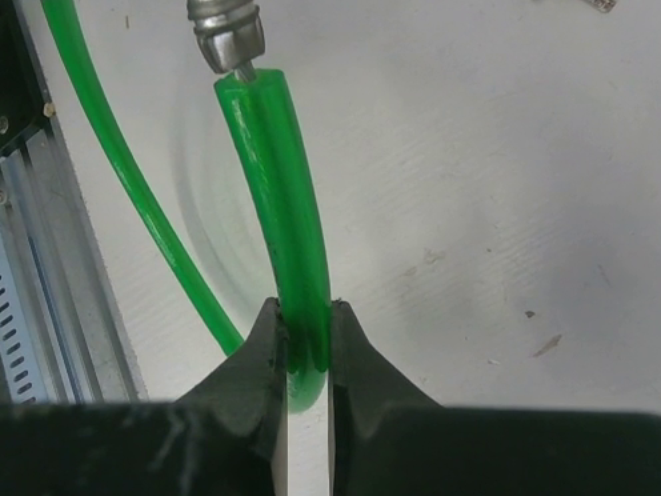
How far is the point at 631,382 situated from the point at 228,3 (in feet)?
0.76

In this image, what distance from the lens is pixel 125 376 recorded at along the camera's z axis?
1.113 feet

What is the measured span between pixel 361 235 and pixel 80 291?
0.696 feet

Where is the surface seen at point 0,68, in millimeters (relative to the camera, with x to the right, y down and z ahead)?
(-257, -140, 394)

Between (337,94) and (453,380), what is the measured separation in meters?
0.17

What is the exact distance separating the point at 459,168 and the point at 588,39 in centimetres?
8.2

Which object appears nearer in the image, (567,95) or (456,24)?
(567,95)

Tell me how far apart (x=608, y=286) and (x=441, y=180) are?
9.1 cm

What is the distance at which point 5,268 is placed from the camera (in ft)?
1.28

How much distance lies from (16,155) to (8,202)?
37mm

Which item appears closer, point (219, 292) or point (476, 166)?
point (476, 166)

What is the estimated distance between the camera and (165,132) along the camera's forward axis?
33.5 cm

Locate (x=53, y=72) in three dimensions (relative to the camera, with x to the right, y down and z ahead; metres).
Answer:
(-0.208, -0.132, 0.381)

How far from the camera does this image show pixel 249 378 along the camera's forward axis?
0.09 metres

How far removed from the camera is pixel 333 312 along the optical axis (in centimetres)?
12.7

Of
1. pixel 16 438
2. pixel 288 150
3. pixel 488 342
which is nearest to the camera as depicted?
pixel 16 438

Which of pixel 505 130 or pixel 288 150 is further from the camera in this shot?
pixel 505 130

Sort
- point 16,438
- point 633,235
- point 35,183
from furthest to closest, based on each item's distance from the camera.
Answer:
1. point 35,183
2. point 633,235
3. point 16,438

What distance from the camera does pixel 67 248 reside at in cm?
36.7

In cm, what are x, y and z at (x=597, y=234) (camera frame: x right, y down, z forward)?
(12.1, -0.6, 23.7)

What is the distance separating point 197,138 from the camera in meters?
0.33

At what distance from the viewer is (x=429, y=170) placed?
268 millimetres

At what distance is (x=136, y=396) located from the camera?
1.100 feet
